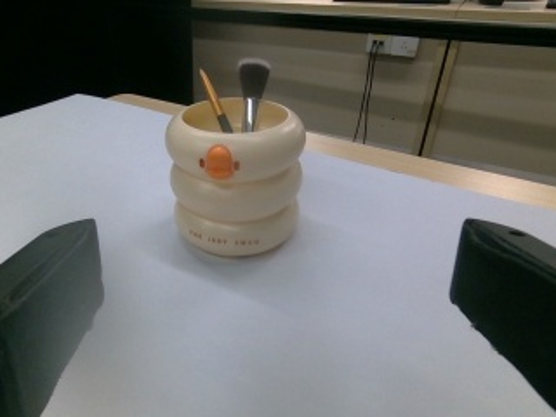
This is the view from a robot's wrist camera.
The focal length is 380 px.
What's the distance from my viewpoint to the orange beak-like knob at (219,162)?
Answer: 9.3 in
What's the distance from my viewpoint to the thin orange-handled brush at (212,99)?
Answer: 11.6 in
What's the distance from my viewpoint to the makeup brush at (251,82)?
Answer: 11.5 in
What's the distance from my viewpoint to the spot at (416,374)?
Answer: 8.5 in
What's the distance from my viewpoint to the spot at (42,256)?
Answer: 2.6 in
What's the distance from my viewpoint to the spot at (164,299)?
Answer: 9.8 in
